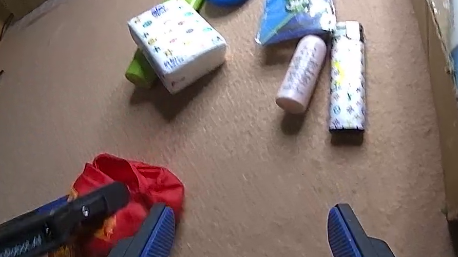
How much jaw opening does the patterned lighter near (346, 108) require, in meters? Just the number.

0.022

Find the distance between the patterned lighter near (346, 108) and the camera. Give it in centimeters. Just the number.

18.5

